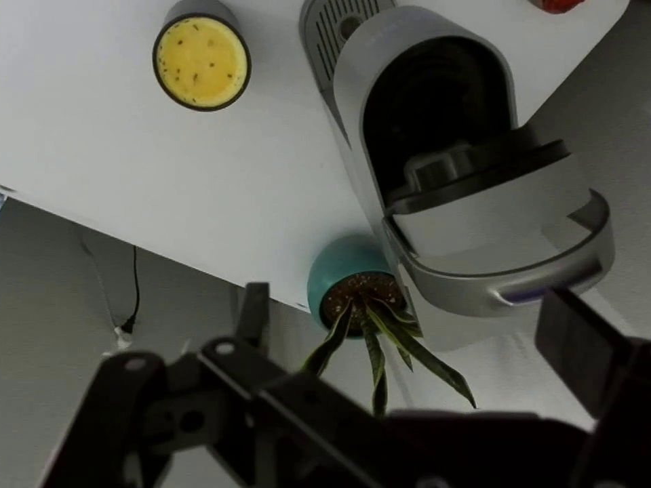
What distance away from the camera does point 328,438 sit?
8.0cm

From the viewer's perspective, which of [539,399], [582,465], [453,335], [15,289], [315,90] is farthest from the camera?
[15,289]

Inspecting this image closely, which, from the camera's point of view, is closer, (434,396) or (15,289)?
(434,396)

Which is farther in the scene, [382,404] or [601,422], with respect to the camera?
[382,404]

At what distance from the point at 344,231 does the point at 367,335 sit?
0.19m

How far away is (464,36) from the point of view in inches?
12.08

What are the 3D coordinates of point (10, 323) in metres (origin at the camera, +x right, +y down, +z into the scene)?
(-0.621, 0.157, 0.969)

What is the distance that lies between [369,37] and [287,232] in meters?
0.41

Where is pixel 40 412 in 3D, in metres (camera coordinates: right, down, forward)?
(-0.520, 0.308, 0.896)

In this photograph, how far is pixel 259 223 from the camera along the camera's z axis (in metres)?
0.71

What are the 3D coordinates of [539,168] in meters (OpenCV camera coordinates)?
(0.105, -0.037, 0.247)

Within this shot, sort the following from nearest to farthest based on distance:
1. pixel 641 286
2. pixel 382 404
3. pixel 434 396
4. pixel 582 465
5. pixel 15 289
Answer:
pixel 582 465
pixel 382 404
pixel 641 286
pixel 434 396
pixel 15 289

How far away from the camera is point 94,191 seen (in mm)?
632

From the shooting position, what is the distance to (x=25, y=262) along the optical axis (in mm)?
1075

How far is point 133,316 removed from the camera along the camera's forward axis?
112.1 cm

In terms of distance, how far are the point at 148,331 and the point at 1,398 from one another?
31.0cm

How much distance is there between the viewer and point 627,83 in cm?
82.8

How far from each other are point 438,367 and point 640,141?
1.735ft

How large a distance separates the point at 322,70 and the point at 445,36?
269 millimetres

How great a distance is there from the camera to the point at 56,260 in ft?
3.67

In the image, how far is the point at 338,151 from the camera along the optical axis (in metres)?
0.66

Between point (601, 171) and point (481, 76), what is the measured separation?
1.910 ft

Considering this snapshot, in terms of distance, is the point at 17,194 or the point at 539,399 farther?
the point at 539,399
